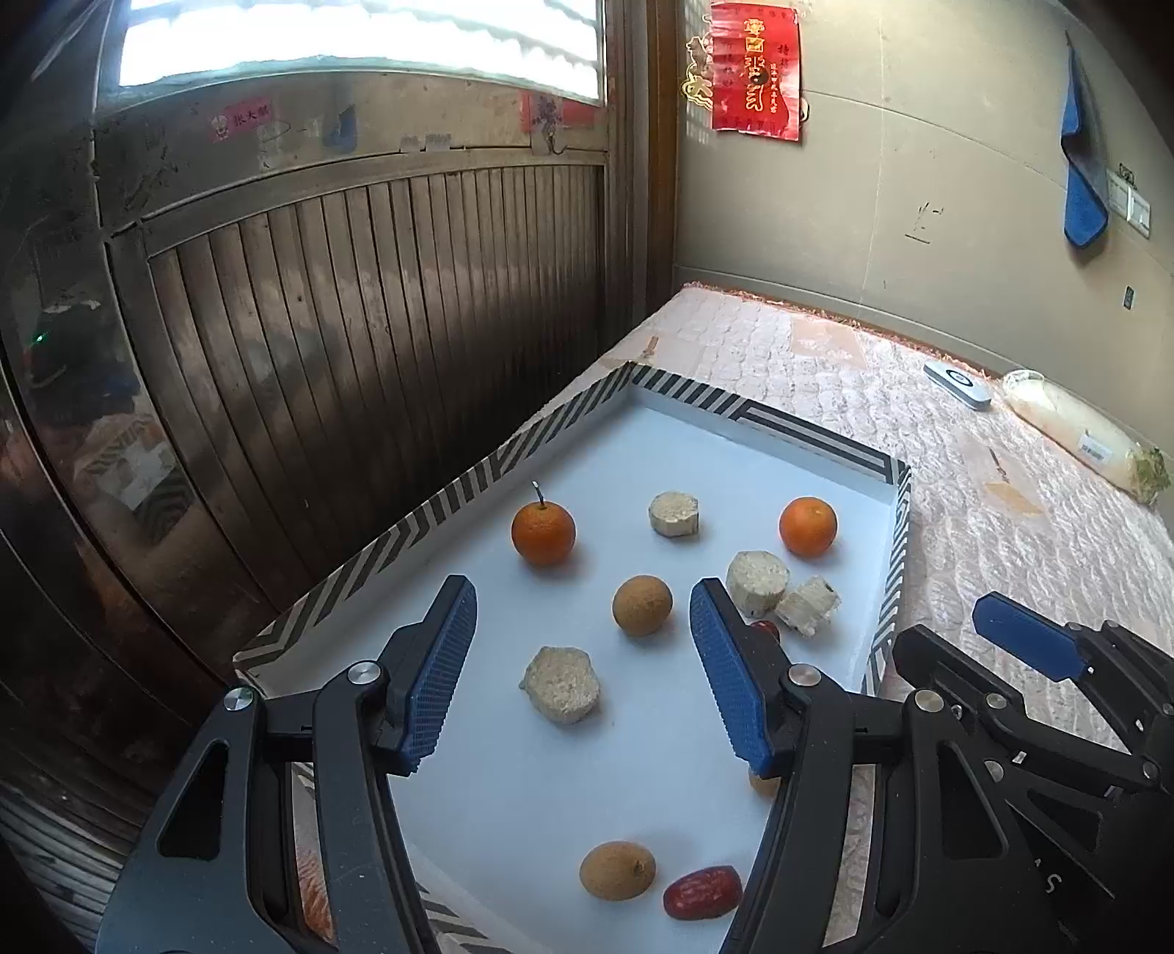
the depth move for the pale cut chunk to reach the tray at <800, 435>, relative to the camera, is farther
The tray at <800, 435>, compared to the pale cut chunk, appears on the right side in the image.
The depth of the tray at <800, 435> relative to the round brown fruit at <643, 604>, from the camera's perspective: farther.
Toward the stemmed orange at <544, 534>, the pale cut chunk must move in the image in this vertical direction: up.
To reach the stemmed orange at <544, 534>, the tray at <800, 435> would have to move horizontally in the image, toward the left.
